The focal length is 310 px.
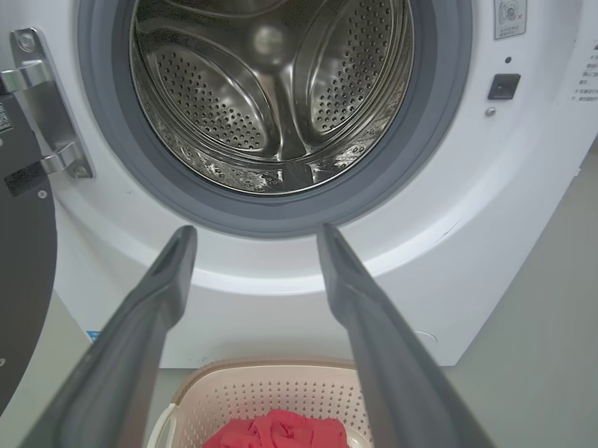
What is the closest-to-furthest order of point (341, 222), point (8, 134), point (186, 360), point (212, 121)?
point (8, 134)
point (341, 222)
point (186, 360)
point (212, 121)

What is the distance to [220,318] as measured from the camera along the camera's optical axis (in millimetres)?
435

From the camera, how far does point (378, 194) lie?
345 millimetres

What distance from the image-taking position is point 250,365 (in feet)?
1.387

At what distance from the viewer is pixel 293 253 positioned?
39.4cm

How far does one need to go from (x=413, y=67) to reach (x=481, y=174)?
0.428 ft

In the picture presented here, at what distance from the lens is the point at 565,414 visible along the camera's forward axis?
52.3cm

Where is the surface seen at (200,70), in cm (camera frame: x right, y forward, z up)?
(-20.4, 60.7, 31.8)

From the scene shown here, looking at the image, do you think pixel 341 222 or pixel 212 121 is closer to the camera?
pixel 341 222

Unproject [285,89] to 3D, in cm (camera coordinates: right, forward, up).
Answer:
(-2.8, 63.2, 27.9)

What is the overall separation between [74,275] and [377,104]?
0.622 metres

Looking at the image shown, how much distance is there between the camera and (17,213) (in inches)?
9.06

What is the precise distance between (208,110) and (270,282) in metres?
0.441

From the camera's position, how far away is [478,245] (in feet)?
1.230

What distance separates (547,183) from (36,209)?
49.0cm

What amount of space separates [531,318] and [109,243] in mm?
787

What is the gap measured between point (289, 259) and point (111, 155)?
0.784 ft

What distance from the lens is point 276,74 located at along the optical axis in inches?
24.06

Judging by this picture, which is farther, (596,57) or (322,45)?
(322,45)

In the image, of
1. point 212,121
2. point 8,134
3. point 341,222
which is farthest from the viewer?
point 212,121

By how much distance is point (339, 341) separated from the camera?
1.604ft

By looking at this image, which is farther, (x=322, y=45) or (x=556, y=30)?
(x=322, y=45)

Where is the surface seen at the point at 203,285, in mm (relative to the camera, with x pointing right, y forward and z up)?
(-125, 392, -81)
